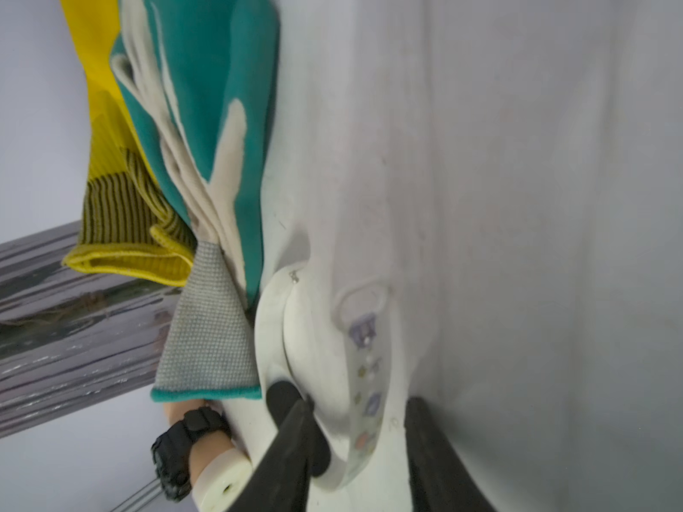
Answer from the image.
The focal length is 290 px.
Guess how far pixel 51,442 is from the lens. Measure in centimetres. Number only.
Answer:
56.2
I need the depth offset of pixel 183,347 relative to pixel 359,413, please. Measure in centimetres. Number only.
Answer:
2.8
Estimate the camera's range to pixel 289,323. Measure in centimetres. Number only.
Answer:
14.1
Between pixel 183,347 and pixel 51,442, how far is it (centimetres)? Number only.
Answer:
68.6
